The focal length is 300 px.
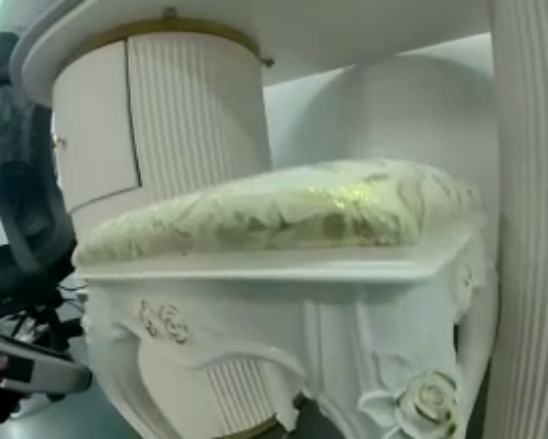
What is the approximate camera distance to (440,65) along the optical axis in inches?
22.32

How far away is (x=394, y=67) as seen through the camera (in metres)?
0.64

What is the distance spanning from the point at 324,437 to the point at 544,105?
55.7 centimetres

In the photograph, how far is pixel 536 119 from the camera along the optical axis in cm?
20.2

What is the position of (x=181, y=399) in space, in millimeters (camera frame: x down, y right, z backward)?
(293, -178, -480)

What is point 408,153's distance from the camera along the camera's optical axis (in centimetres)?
62.8

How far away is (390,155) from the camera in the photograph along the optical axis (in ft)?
2.16

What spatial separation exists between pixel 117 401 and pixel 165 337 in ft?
0.70

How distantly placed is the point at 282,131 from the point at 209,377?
63.3 cm

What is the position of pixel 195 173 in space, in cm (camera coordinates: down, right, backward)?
(-6.9, -11.5, -48.4)

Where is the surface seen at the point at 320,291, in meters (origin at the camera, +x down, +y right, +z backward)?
(0.023, 0.015, -0.099)

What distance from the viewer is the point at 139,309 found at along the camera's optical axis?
17.3 centimetres

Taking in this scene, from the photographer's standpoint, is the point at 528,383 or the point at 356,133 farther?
the point at 356,133

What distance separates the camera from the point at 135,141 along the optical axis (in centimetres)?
46.2

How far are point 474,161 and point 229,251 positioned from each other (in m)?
0.58

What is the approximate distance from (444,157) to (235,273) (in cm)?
58.7

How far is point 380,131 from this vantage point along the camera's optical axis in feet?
2.19

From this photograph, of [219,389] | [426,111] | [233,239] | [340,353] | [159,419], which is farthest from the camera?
[426,111]

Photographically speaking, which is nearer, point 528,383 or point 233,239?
point 233,239

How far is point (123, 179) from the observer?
1.524 ft

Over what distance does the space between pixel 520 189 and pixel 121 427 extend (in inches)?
34.75

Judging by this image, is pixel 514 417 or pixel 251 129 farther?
pixel 251 129

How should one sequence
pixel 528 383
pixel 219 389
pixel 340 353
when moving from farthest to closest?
pixel 219 389, pixel 528 383, pixel 340 353
